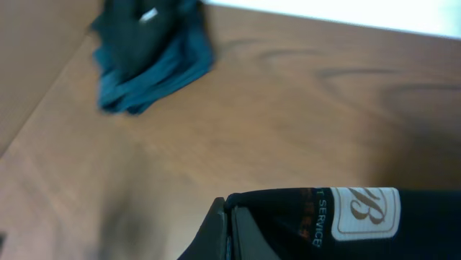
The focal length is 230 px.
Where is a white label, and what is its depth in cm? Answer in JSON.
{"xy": [367, 206], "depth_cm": 9.1}
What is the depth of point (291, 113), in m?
0.363
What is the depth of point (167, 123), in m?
0.461
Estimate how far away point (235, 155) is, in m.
0.378
